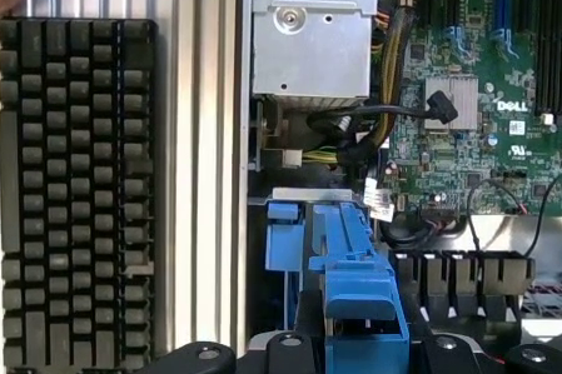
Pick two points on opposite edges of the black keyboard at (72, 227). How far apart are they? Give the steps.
Actual span ≈ 12.1 cm
Endpoints: (1, 227), (153, 227)
Apparent span = 153 - 1 = 152 px
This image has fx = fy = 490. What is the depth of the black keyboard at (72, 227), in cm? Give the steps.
Distance from the camera = focal length * actual span / apparent span = 490 * 12.1 / 152 = 39.0 cm
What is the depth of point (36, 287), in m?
0.401
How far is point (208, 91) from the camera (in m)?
0.423
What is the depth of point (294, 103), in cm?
30.7
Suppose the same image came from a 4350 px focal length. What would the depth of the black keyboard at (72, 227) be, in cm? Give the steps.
Distance from the camera = focal length * actual span / apparent span = 4350 * 12.1 / 152 = 346.3 cm
